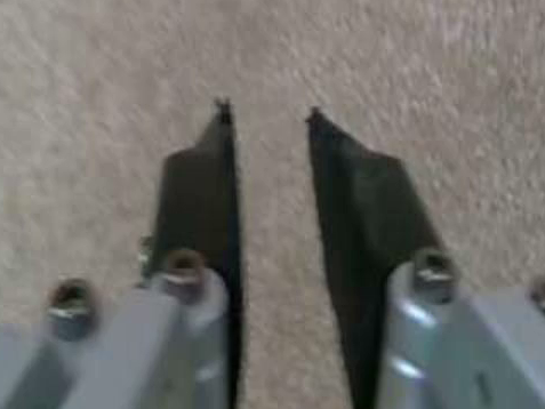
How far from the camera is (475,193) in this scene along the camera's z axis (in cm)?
21.1

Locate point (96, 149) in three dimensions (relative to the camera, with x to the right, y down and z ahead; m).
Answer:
(-0.073, -0.017, 0.225)

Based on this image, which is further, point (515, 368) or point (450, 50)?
point (450, 50)

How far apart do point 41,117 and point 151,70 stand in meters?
0.050

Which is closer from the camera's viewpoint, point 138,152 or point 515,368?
point 515,368

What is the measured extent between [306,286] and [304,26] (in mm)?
77

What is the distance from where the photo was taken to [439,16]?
0.715 ft

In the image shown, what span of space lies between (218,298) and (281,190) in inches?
5.26

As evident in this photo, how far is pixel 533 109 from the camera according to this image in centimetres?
21.2

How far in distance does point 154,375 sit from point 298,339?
0.147 m

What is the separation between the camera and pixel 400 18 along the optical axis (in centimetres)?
21.9

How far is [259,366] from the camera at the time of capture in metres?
0.213

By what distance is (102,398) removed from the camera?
0.064 m

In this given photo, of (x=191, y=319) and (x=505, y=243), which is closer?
(x=191, y=319)

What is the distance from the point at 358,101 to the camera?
218 millimetres

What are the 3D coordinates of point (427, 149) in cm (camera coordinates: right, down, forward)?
(5.8, -1.6, 21.4)

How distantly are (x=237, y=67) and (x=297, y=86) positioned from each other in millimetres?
25

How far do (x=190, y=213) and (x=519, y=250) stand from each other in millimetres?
151

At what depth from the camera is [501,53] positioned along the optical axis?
215 millimetres

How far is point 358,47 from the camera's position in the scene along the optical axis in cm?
22.0

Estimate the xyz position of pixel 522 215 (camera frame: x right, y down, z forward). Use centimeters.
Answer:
(9.0, 0.2, 20.9)
